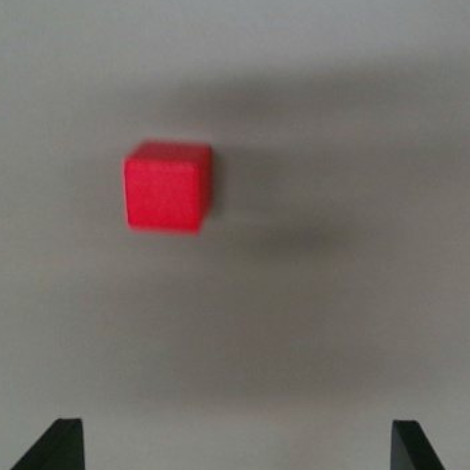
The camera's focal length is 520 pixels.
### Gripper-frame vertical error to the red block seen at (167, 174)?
8.6 cm up

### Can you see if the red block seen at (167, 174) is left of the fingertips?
yep

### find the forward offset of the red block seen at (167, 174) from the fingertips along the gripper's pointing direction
17.2 cm

